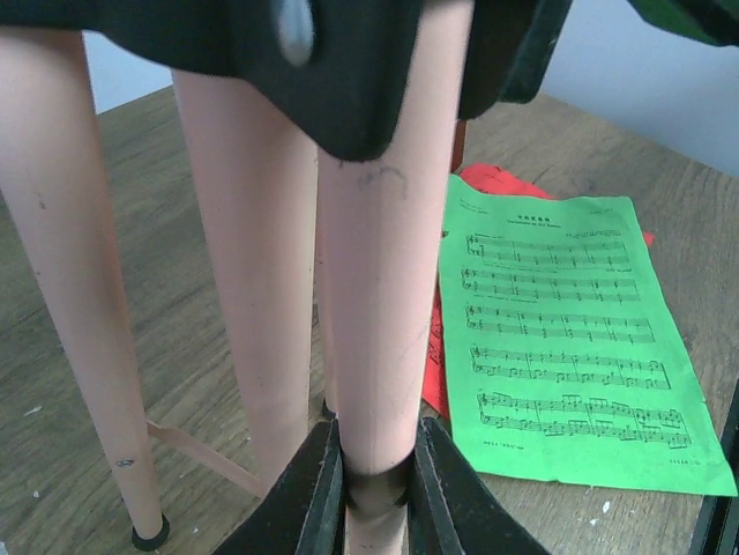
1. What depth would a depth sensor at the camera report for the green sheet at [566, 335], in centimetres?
38.8 centimetres
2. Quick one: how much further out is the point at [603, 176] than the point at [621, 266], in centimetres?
10.2 centimetres
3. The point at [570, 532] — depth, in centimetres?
29.3 centimetres
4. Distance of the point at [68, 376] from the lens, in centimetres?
33.0 centimetres
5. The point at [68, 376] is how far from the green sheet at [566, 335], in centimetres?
39.5 centimetres
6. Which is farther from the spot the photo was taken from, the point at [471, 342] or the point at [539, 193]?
the point at [539, 193]
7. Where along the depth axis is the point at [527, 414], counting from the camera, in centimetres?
33.8 centimetres
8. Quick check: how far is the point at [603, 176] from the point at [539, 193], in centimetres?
10.2 centimetres
